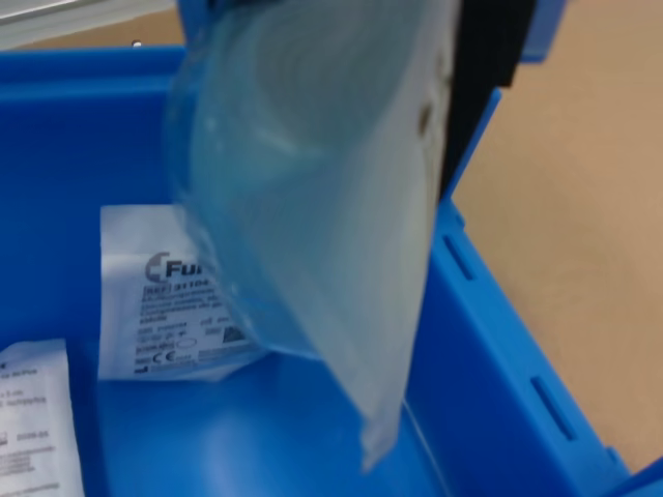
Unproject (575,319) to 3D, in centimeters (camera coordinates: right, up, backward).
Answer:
(10.4, -3.1, -27.8)

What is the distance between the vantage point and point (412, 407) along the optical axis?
0.822 ft

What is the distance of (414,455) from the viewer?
239mm

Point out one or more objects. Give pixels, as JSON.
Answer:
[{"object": "flat sealed packet", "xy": [312, 198]}]

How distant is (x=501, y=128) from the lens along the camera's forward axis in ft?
1.140

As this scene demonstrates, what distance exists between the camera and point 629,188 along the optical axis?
0.320 metres

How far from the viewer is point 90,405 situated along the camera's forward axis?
227mm

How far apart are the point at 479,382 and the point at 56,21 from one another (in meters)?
0.341

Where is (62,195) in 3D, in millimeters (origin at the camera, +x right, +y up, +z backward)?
(-74, 14, -175)

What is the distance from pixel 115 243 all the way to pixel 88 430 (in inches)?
3.16

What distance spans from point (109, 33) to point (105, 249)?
25.8 cm

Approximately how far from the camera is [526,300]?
0.284 metres

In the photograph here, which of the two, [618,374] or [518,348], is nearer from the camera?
[518,348]

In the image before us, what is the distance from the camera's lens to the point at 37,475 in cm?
19.0

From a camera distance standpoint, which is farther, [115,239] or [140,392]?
[140,392]

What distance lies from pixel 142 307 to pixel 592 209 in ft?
0.725

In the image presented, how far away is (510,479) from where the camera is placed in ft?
0.663

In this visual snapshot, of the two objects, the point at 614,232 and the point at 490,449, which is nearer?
the point at 490,449
